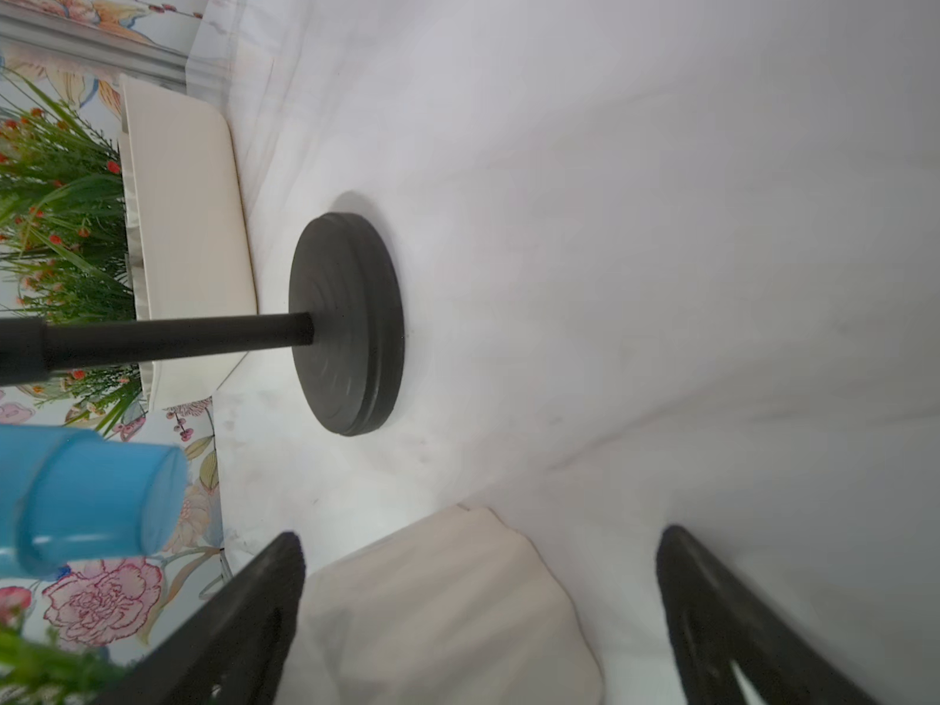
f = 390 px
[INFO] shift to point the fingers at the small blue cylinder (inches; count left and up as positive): [3.8, 0.8]
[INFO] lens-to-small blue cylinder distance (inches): 3.4
